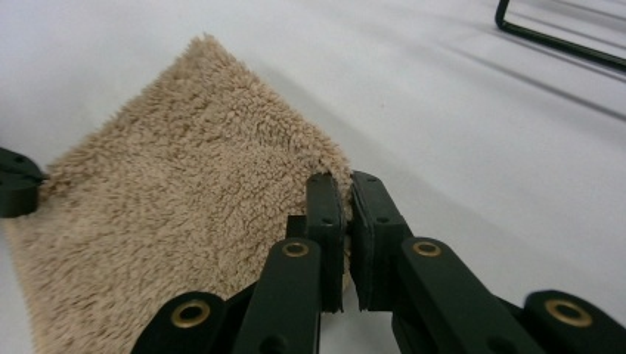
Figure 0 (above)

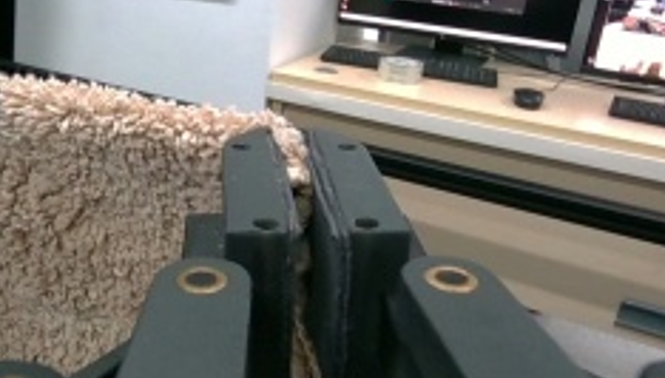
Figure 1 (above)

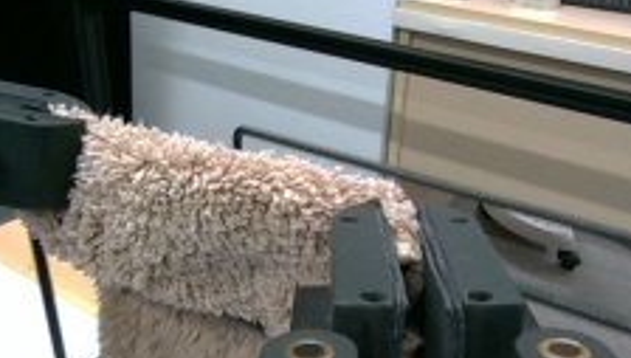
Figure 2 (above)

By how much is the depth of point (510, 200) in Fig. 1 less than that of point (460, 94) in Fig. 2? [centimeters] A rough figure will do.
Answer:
39 centimeters
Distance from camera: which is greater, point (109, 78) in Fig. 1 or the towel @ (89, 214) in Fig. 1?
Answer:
Point (109, 78) in Fig. 1
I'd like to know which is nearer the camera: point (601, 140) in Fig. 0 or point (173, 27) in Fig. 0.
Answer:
Point (601, 140) in Fig. 0
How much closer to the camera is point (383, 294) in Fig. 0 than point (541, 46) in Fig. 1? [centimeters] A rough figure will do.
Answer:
155 centimeters
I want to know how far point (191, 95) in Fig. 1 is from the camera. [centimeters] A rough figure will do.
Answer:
Approx. 152 centimeters
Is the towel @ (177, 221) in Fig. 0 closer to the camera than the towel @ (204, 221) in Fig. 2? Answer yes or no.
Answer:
Yes
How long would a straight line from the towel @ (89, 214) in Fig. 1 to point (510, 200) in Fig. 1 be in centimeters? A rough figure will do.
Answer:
Approx. 93 centimeters
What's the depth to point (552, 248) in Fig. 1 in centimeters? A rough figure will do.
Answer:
Approx. 138 centimeters
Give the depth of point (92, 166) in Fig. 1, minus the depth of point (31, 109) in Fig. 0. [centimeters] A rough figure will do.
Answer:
-5 centimeters
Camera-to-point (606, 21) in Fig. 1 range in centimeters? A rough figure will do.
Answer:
Approx. 152 centimeters
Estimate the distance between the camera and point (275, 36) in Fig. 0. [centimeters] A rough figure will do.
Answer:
Approx. 19 centimeters
